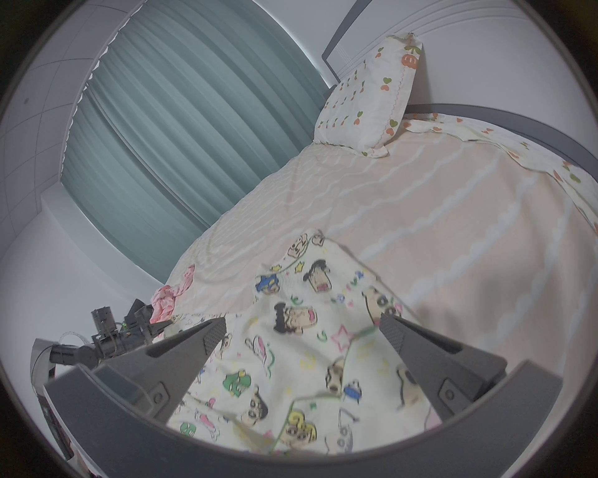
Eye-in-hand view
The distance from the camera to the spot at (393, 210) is 21.9 cm.
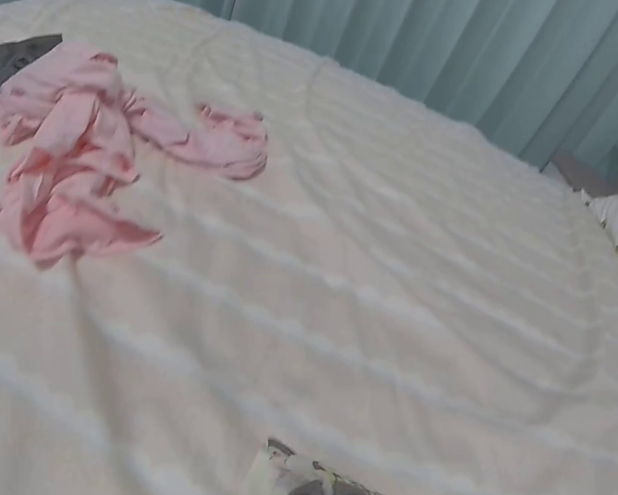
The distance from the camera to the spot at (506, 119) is 124.8 cm.
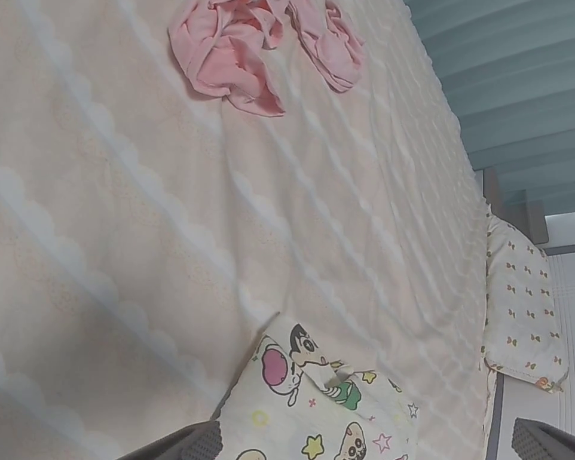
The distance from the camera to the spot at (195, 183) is 24.9 cm.
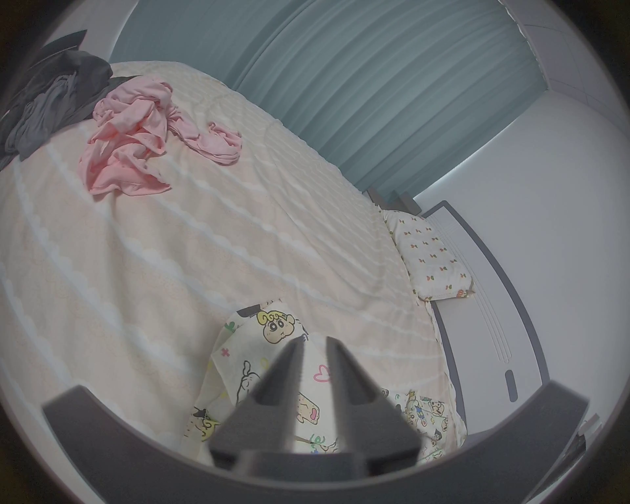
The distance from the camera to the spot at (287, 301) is 23.4 cm.
